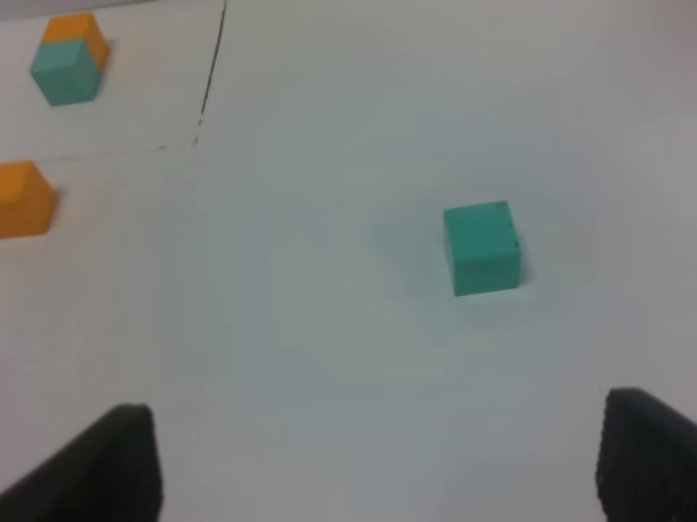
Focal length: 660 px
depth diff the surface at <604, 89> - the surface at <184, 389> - 12.4 cm
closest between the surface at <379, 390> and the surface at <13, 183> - The surface at <379, 390>
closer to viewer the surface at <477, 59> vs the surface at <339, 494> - The surface at <339, 494>
